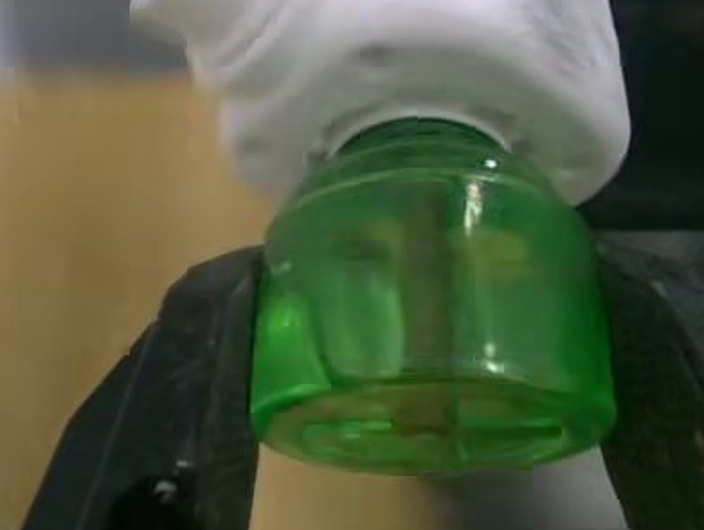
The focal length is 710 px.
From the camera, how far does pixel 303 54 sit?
8.7 centimetres

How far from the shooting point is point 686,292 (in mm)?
74

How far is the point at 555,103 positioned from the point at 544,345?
33mm

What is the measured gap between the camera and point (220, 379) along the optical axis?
0.07 meters

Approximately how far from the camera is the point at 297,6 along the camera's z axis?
8.7 centimetres

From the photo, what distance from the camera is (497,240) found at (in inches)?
2.97

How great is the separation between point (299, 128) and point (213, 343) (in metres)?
0.04

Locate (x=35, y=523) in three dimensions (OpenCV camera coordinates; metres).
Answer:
(-0.026, 0.021, 0.059)

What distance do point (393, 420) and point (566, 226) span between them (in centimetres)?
2.9

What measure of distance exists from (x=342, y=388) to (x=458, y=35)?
0.04 meters

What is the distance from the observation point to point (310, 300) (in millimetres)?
77

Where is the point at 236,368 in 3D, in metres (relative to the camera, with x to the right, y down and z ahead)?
(-0.012, 0.011, 0.075)

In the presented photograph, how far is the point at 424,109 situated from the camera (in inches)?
3.41

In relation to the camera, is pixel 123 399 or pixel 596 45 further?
pixel 596 45

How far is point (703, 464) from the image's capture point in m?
0.06

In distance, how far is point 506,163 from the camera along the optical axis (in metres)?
0.08

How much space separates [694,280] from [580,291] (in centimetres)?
1.2

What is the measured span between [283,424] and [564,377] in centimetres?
3.1

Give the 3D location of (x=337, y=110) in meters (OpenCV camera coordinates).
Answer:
(-0.002, -0.020, 0.091)
